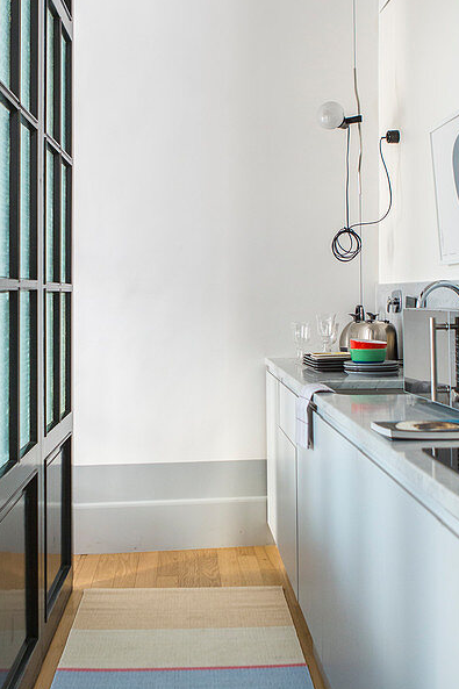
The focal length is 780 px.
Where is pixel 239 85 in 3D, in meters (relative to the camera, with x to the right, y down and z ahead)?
(0.05, -1.17, 3.43)

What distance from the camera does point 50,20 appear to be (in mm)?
2418

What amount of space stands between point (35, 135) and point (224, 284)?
144 centimetres

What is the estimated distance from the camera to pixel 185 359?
3488 mm

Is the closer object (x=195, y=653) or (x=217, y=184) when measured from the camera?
(x=195, y=653)

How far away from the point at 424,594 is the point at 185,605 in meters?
1.80

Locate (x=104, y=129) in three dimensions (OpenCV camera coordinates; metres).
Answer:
(-0.55, -0.95, 3.36)

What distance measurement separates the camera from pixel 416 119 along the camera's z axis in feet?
10.2

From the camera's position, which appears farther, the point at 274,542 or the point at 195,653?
the point at 274,542

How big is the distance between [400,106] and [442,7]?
587 millimetres

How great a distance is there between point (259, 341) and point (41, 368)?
140 cm

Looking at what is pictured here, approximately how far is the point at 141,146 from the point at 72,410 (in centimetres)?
119

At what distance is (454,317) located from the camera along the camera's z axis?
72.3 inches

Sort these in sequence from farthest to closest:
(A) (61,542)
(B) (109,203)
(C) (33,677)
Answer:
(B) (109,203) > (A) (61,542) > (C) (33,677)

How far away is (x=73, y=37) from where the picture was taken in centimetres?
311

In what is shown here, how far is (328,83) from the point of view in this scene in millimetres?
3484

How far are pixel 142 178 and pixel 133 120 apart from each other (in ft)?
0.86

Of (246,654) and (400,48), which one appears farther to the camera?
(400,48)

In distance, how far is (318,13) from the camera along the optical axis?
3.46 m

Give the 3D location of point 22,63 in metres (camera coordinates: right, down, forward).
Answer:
(-0.55, -0.75, 2.01)

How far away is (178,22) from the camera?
11.0 feet

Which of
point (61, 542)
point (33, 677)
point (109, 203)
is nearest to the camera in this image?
point (33, 677)

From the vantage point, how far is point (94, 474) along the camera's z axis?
3463 mm
